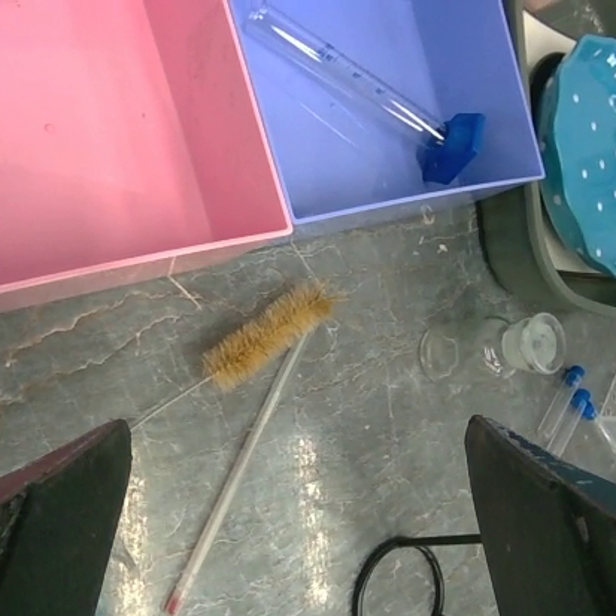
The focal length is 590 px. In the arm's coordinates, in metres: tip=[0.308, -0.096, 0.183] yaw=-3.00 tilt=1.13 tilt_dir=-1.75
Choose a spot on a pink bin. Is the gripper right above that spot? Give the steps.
Pink bin: pixel (78, 140)
Spot straight below the gripper: (106, 441)
Gap right in the image ≈ -0.024 m
Gap up in the image ≈ 0.148 m
Image right, in the arm's axes = (cos(yaw), sin(yaw)) = (cos(-3.00), sin(-3.00)) = (-0.990, -0.141)
Image up, in the arm's axes = (-sin(yaw), cos(yaw)) = (0.141, -0.990)
Move = gap right · image right + gap up · image up = -0.024 · (-0.990, -0.141) + 0.148 · (0.141, -0.990) = (0.045, -0.143) m
New position = tip + move = (0.308, -0.096) + (0.045, -0.143) = (0.353, -0.239) m
Distance to move = √(0.045² + (-0.143)²) = 0.150 m
Lined up (within 0.02 m)? 0.150 ≥ 0.02, so no
